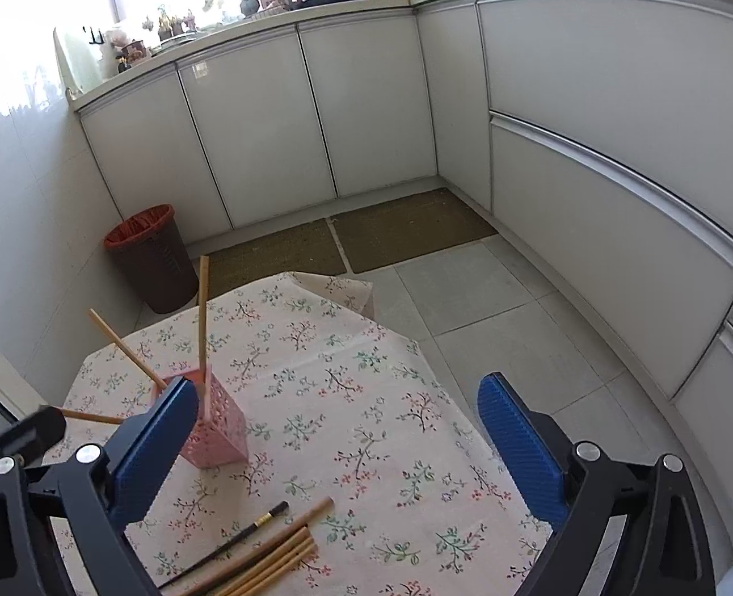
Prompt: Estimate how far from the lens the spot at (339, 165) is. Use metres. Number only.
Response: 1.166

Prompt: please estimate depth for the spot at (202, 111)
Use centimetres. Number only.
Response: 91.0

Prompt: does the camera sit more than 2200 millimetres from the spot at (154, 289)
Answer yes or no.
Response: no

